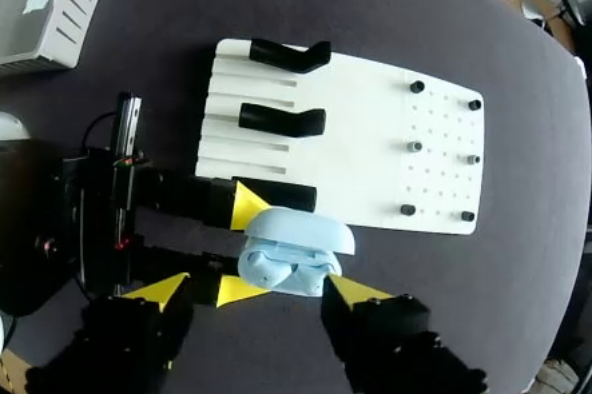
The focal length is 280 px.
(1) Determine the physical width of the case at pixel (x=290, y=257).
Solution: 46 millimeters.
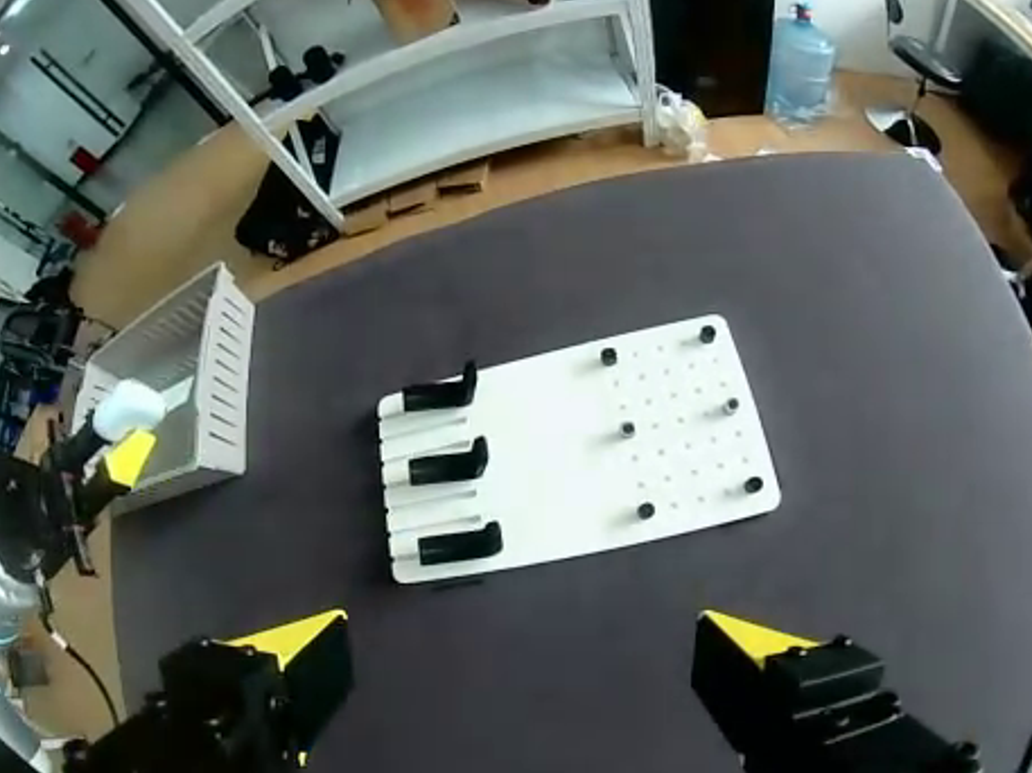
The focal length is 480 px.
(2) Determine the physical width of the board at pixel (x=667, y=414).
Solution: 158 millimeters.
